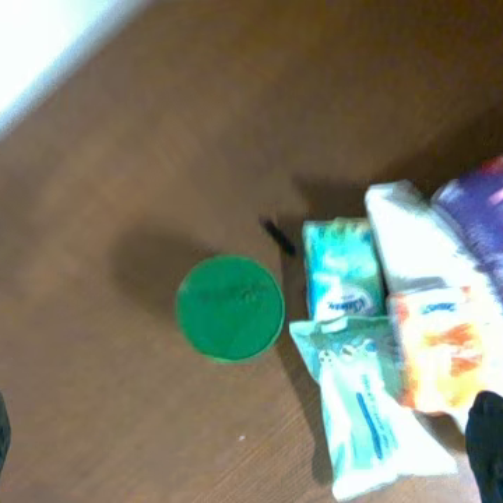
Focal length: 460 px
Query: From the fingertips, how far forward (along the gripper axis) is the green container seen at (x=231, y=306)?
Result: 0.159 metres
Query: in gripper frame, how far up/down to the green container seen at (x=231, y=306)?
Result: Down by 0.071 metres
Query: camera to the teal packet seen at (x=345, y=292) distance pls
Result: 0.317 metres
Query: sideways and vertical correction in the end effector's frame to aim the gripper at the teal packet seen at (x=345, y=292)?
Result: Right by 0.078 metres; down by 0.088 metres
